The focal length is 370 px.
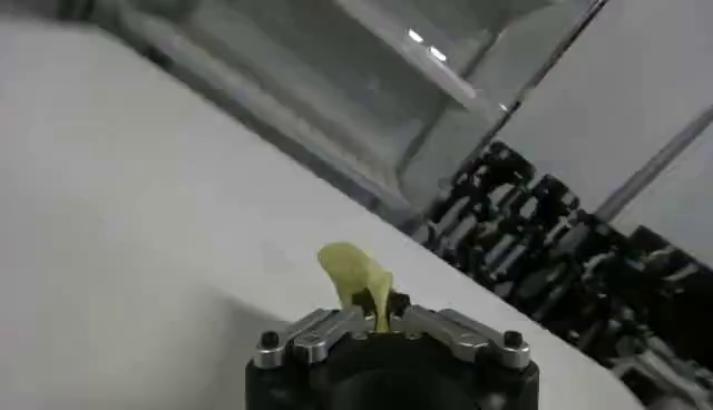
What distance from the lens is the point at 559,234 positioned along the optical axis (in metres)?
1.603

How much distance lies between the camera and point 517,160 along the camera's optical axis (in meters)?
1.196

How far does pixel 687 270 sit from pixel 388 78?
5.029 ft

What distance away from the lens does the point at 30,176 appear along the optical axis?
24.4 cm

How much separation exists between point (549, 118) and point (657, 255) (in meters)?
0.830

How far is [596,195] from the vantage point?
182.4 cm

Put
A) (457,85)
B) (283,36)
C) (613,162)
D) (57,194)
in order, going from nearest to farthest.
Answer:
(57,194) < (457,85) < (283,36) < (613,162)

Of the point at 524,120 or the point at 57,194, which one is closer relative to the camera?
the point at 57,194

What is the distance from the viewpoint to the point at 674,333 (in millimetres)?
1574

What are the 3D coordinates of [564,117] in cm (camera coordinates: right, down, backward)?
(93.3, -41.6, -164.9)

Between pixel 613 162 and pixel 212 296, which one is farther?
pixel 613 162

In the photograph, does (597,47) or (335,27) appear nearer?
(335,27)

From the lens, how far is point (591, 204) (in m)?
1.845

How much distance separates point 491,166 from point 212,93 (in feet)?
3.346

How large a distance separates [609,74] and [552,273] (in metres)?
0.904

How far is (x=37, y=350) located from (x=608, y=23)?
196.2cm

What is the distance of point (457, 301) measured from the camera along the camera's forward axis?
1.851 feet

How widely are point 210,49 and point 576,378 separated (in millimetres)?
1237

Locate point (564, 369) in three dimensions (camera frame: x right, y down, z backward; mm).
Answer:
(357, 275, -630)

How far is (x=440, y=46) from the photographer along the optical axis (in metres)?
1.348

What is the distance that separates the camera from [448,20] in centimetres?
131.6

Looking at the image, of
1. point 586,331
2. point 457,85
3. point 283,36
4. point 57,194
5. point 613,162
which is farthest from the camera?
point 613,162

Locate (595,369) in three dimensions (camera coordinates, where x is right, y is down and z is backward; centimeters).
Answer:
(49.5, 33.2, -75.8)
